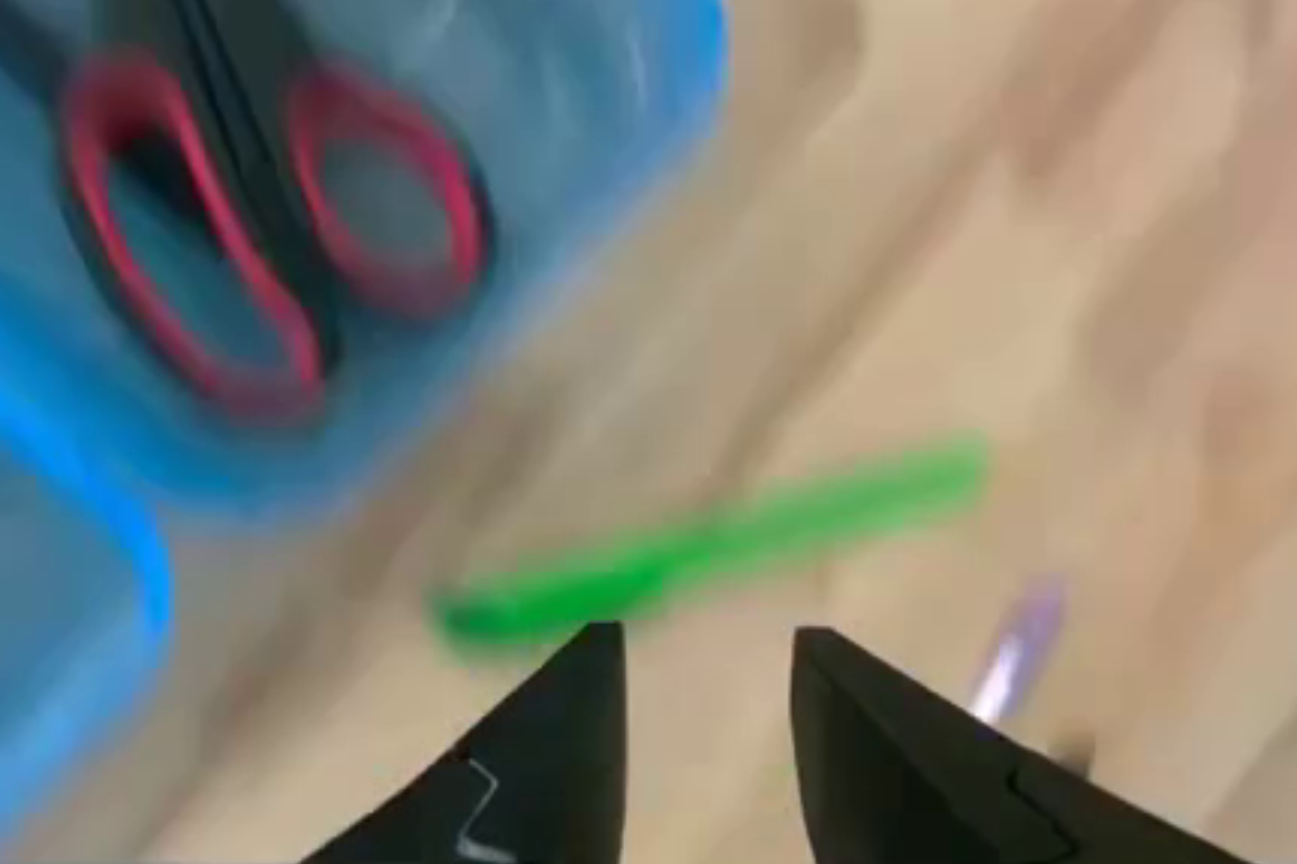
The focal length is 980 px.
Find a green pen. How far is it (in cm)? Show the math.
Position in the image: (702, 549)
Edge pixels: (445, 631), (986, 468)
Span in pixels = √((986 − 445)² + (631 − 468)²) = 565 px
Physical span ≈ 14.3 cm
Distance = focal length × physical span / span in pixels = 980 × 14.3 / 565 = 24.8 cm
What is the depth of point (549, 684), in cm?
8.7
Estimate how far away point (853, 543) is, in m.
0.247
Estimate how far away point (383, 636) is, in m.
0.223
